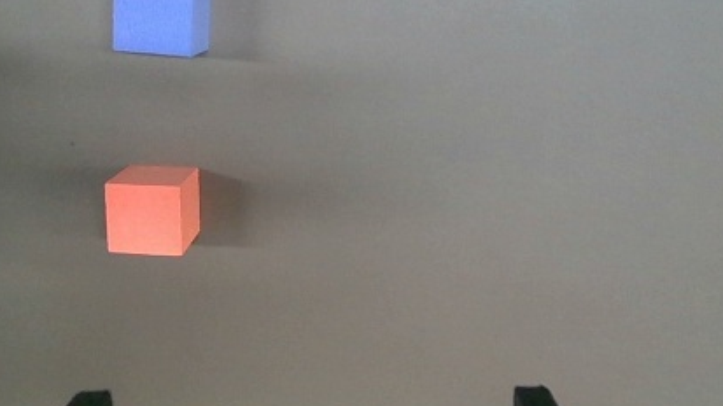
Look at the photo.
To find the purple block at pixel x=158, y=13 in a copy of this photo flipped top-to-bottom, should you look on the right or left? Left
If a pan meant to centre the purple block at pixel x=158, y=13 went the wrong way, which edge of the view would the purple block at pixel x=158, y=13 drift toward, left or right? Left
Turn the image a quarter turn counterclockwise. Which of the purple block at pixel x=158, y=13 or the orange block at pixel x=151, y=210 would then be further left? The purple block
